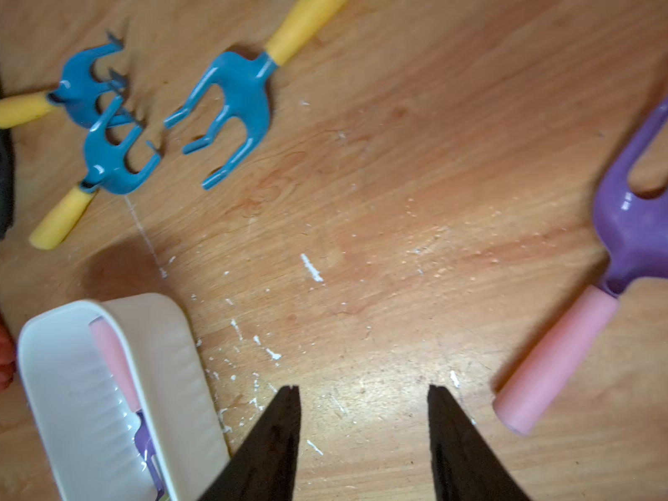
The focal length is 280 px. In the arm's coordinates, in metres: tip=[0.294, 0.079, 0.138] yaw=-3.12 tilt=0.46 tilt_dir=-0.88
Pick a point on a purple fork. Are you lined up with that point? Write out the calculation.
Purple fork: at (655, 244)
Going straight down, the gripper lands at: (421, 298)
Gap right in the image ≈ 0.138 m
Gap up in the image ≈ 0.044 m
Image right, in the arm's axes = (cos(yaw), sin(yaw)) = (cos(-3.12), sin(-3.12)) = (-1.000, -0.022)
Image up, in the arm's axes = (-sin(yaw), cos(yaw)) = (0.022, -1.000)
Move = gap right × image right + gap up × image up = 0.138 × (-1.000, -0.022) + 0.044 × (0.022, -1.000) = (-0.137, -0.047) m
Target = tip + move = (0.294, 0.079) + (-0.137, -0.047) = (0.157, 0.032) m
Length of the move = √((-0.137)² + (-0.047)²) = 0.145 m
Lined up (within 0.02 m)? 0.145 ≥ 0.02, so no
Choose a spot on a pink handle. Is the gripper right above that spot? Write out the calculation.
Pink handle: at (549, 366)
Going straight down, the gripper lands at: (421, 298)
Gap right in the image ≈ 0.083 m
Gap up in the image ≈ -0.029 m
Image right, in the arm's axes = (cos(yaw), sin(yaw)) = (cos(-3.12), sin(-3.12)) = (-1.000, -0.022)
Image up, in the arm's axes = (-sin(yaw), cos(yaw)) = (0.022, -1.000)
Move = gap right × image right + gap up × image up = 0.083 × (-1.000, -0.022) + (-0.029) × (0.022, -1.000) = (-0.084, 0.027) m
Target = tip + move = (0.294, 0.079) + (-0.084, 0.027) = (0.210, 0.106) m
Length of the move = √((-0.084)² + 0.027²) = 0.088 m
Lined up (within 0.02 m)? 0.088 ≥ 0.02, so no
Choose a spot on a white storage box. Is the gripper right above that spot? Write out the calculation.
White storage box: at (87, 423)
Going straight down, the gripper lands at: (421, 298)
Gap right in the image ≈ -0.351 m
Gap up in the image ≈ -0.153 m
Image right, in the arm's axes = (cos(yaw), sin(yaw)) = (cos(-3.12), sin(-3.12)) = (-1.000, -0.022)
Image up, in the arm's axes = (-sin(yaw), cos(yaw)) = (0.022, -1.000)
Move = gap right × image right + gap up × image up = -0.351 × (-1.000, -0.022) + (-0.153) × (0.022, -1.000) = (0.348, 0.161) m
Target = tip + move = (0.294, 0.079) + (0.348, 0.161) = (0.642, 0.240) m
Length of the move = √(0.348² + 0.161²) = 0.383 m
Lined up (within 0.02 m)? 0.383 ≥ 0.02, so no
